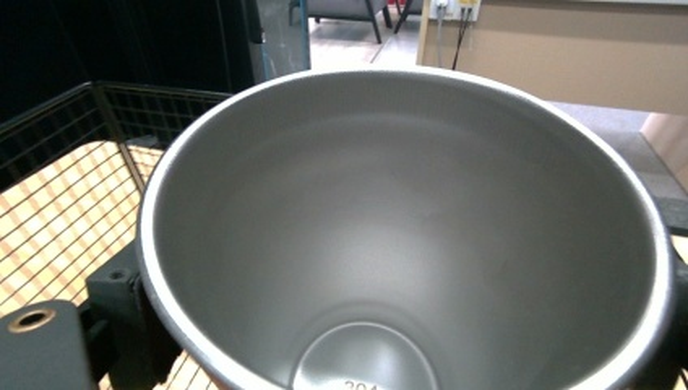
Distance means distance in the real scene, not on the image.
The estimated distance from point [617, 73] to point [612, 70] is 2 cm.
Point [497, 67] sits 136 cm from the camera.
The image puts point [116, 65] at a depth of 122 cm.
The z-distance from the camera to point [236, 36] is 121 cm.
